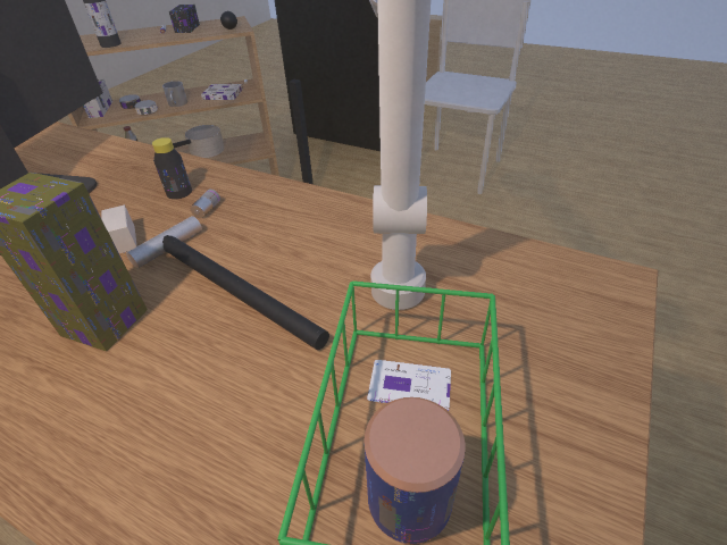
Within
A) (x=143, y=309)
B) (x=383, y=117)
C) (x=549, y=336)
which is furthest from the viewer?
(x=143, y=309)

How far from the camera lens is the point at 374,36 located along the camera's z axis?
239.7cm

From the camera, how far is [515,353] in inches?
20.64

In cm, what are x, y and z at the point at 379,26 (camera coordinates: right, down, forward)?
(1.3, -19.4, 36.1)

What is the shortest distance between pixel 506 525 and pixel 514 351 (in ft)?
0.80

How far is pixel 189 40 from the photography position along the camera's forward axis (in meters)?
1.81

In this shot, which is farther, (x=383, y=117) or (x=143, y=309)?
(x=143, y=309)

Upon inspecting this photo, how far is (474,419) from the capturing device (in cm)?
46.5

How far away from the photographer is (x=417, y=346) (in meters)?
0.54

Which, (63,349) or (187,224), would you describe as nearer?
(63,349)

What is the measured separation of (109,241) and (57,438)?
212mm

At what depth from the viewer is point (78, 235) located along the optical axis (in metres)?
0.48

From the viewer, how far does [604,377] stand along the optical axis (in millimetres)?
496

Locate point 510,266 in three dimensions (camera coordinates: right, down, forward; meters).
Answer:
(0.204, -0.009, 0.636)

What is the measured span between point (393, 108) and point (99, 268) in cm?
36.7

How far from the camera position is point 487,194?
242.3 cm

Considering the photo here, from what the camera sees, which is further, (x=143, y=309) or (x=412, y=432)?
(x=143, y=309)

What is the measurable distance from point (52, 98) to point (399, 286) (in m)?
0.75

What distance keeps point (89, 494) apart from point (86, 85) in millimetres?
787

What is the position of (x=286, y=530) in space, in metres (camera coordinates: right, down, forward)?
(-0.052, 0.177, 0.314)

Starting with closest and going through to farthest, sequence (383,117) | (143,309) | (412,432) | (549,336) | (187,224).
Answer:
1. (412,432)
2. (383,117)
3. (549,336)
4. (143,309)
5. (187,224)

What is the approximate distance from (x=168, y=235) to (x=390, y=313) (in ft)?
1.16

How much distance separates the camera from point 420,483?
31.1 centimetres
